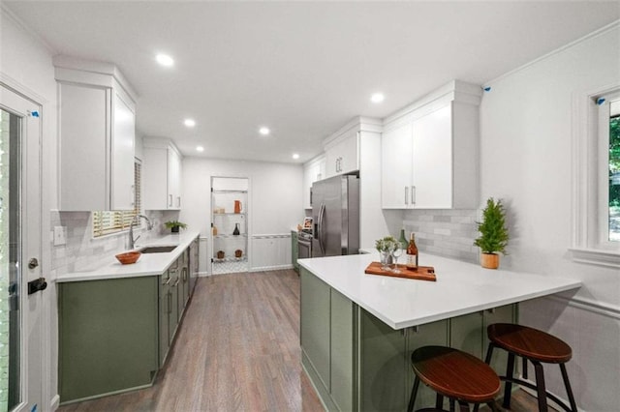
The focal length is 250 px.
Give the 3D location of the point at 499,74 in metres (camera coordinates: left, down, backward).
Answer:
(-1.58, -1.10, -2.10)

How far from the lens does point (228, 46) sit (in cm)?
169

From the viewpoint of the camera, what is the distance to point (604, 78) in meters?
1.56

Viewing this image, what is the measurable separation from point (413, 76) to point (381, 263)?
62.0 inches

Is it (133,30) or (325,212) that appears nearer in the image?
(133,30)

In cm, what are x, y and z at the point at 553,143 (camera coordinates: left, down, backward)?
(-174, -45, -179)

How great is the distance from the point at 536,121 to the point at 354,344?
6.87 ft

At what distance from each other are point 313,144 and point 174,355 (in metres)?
3.39

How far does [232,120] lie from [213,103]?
1.67ft

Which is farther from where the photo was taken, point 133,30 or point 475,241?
point 475,241

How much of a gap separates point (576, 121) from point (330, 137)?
2.61 m

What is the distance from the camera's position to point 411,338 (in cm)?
151

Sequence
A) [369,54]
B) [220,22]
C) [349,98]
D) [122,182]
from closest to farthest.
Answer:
[220,22] → [369,54] → [122,182] → [349,98]

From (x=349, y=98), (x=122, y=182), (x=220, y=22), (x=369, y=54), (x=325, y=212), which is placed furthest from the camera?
(x=325, y=212)

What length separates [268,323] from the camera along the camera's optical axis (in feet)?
10.1

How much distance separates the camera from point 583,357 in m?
1.64

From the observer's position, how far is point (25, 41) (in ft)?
4.97

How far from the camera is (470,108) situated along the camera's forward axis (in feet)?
7.53

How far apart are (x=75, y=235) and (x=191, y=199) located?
3283 millimetres

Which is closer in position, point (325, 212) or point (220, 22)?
point (220, 22)

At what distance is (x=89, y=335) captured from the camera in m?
1.82

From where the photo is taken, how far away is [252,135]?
12.3ft

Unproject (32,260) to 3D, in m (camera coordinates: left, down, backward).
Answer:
(1.70, 0.34, -1.54)
